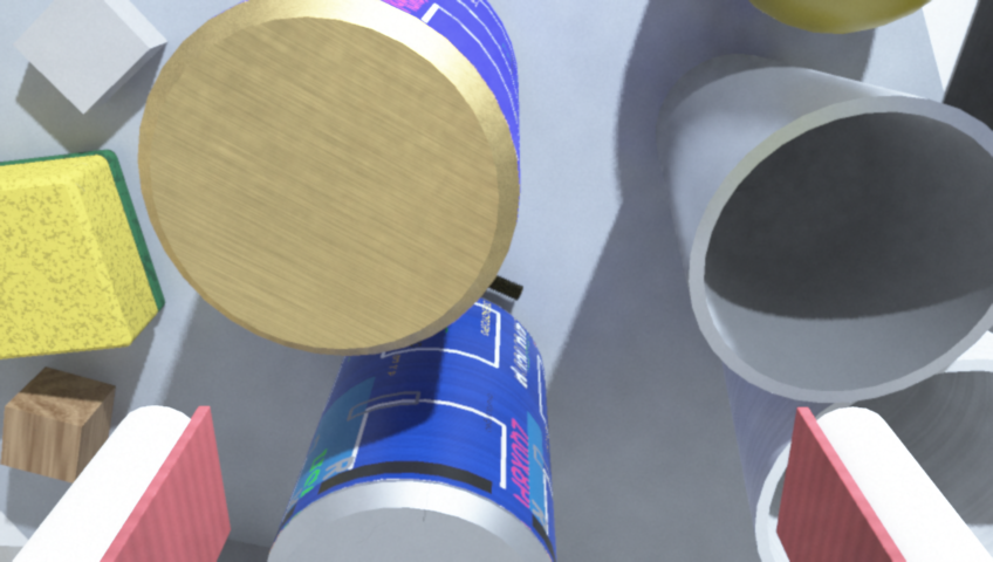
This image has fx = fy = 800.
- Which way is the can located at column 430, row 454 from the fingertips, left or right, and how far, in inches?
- left 0.7 inches
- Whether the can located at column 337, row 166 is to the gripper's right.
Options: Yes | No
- No
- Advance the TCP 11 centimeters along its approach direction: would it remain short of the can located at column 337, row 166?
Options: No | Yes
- No
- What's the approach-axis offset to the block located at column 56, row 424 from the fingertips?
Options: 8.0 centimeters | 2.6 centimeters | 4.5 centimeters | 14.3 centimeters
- 14.3 centimeters
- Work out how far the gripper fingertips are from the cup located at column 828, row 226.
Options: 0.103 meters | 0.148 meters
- 0.148 meters
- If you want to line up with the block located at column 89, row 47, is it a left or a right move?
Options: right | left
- left
